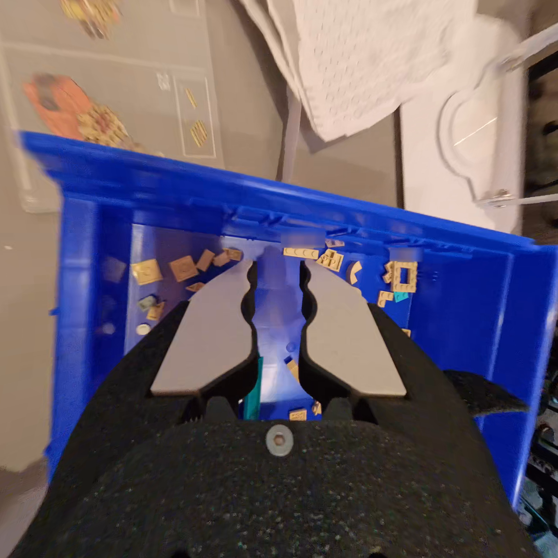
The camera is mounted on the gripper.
Tell me which of the surface at [382, 18] and the blue bin at [302, 205] is more distant from the lens.
Options: the surface at [382, 18] | the blue bin at [302, 205]
the surface at [382, 18]
Tell me which of the surface at [6, 271] and the surface at [69, 404] is more distant from the lens.
Options: the surface at [6, 271] | the surface at [69, 404]
the surface at [6, 271]
Tell me which of the surface at [146, 194] and the surface at [535, 320] is more distant from the lens.
Options: the surface at [535, 320] | the surface at [146, 194]
the surface at [535, 320]
Tell me which of the surface at [529, 470] and the surface at [257, 200] is more distant from the lens.
Options: the surface at [529, 470] | the surface at [257, 200]
the surface at [529, 470]
From the surface at [382, 18], how far is the blue bin at [302, 205]?
Options: 11.2 inches | 6.5 inches | 3.8 inches | 19.2 inches
6.5 inches
how far away is the surface at [146, 194] from the surface at [69, 404]
Options: 7.9 inches | 4.5 inches
4.5 inches
